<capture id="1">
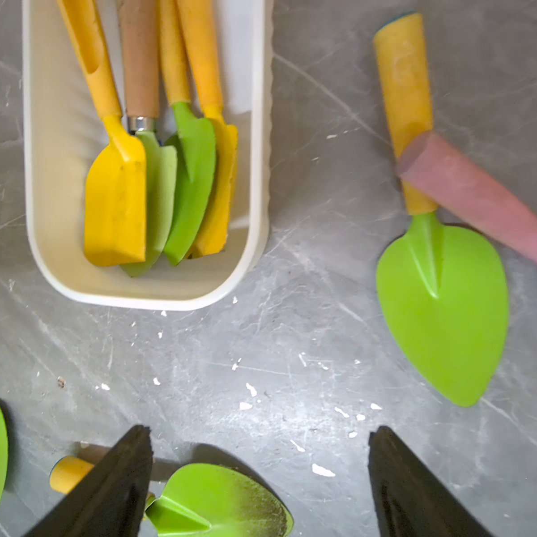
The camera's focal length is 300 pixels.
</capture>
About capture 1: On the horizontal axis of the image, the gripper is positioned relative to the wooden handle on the right.
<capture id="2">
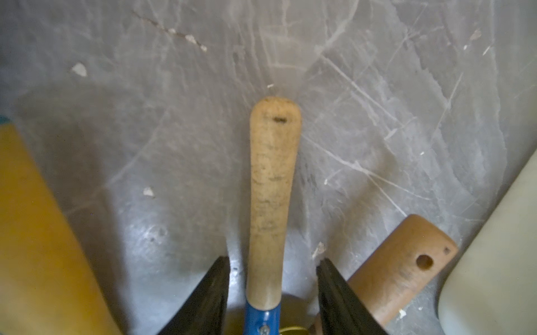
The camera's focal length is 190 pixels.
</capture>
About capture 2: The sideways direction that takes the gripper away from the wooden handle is left.
